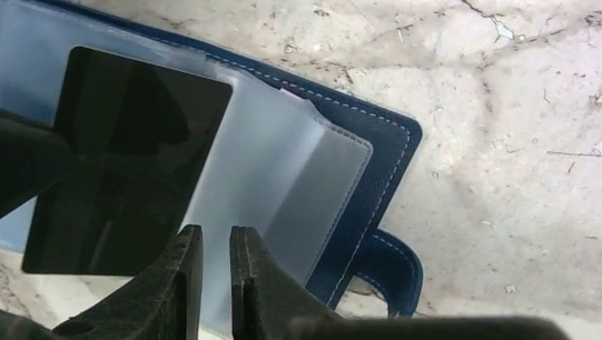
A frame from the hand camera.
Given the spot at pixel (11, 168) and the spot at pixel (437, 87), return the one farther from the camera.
The spot at pixel (437, 87)
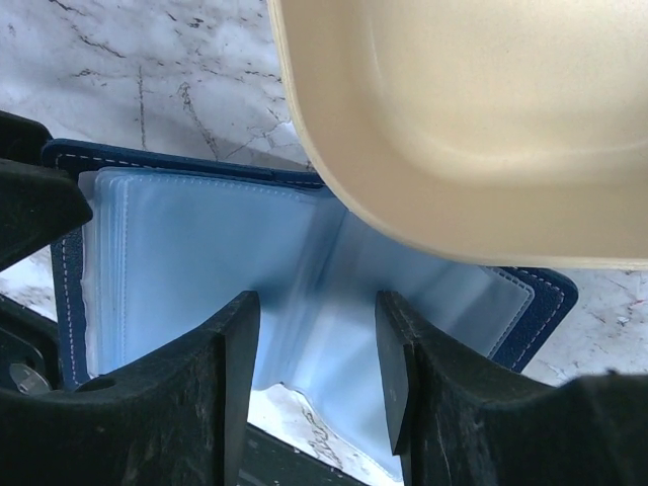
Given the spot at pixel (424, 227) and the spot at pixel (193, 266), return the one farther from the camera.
The spot at pixel (193, 266)
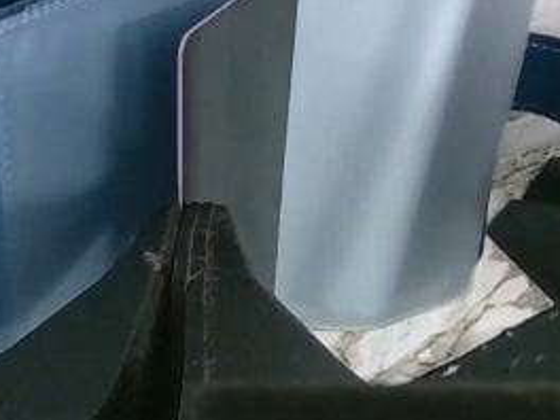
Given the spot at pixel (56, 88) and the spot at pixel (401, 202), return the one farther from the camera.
The spot at pixel (401, 202)
